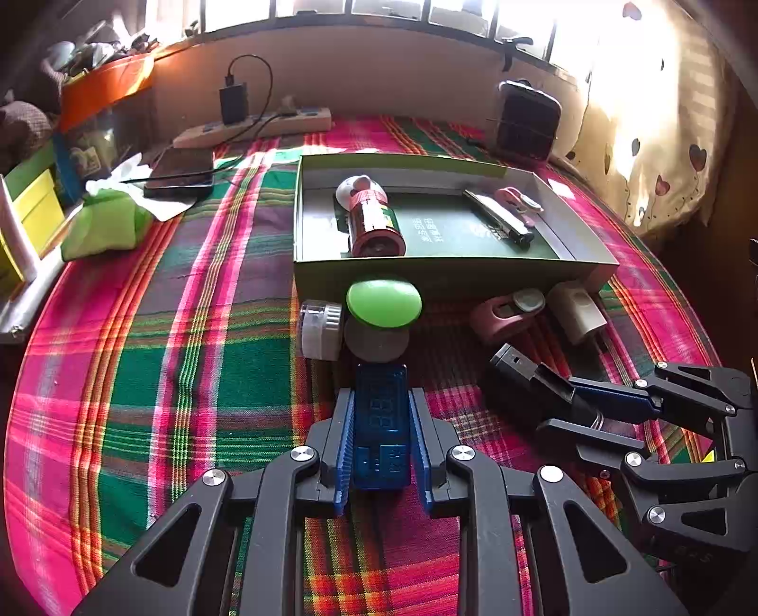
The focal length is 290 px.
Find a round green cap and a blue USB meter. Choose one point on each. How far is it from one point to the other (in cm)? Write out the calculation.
Round green cap: pixel (380, 302), depth ≈ 12.6 cm
Blue USB meter: pixel (383, 415), depth ≈ 11.7 cm
Offset in the image plane ≈ 4.7 cm
Depth offset = 12.6 - 11.7 = 0.9 cm
Total distance = √(offset in the image plane² + depth offset²) = √(4.7² + 0.9²) = 4.8 cm
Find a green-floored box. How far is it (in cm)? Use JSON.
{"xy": [572, 251], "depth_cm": 22.5}
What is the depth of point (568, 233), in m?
0.225
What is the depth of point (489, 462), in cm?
7.3
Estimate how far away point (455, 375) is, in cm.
14.3
